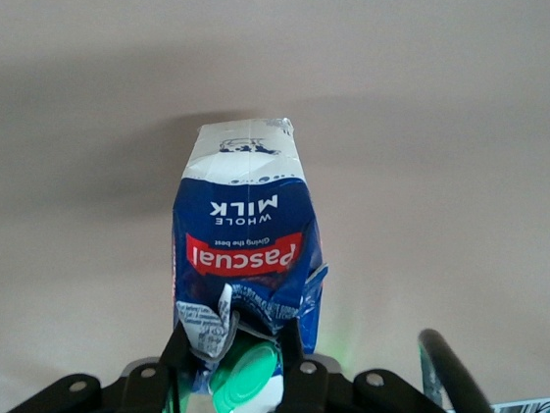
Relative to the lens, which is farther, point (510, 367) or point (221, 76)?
point (510, 367)

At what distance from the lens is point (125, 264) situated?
0.483 m

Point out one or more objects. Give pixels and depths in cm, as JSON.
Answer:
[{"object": "green cap", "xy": [245, 379], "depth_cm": 14.4}]

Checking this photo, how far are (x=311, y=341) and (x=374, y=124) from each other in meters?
0.314

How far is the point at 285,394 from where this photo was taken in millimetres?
105

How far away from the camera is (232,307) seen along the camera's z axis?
13.7 cm

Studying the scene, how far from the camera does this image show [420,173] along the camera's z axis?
45.8 cm

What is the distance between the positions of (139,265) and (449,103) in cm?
41.7

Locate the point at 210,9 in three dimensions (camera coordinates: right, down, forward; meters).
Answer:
(-0.060, -0.183, 0.345)

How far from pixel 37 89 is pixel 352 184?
353mm

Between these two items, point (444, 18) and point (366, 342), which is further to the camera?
point (366, 342)

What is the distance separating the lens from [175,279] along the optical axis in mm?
146

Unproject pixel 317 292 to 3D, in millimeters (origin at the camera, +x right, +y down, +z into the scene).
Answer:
(18, 37, 163)

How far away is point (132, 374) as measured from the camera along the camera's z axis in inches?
4.51

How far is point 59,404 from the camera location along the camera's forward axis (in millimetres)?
99

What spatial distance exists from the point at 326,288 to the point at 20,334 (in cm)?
44.0

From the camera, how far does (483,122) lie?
1.419 ft
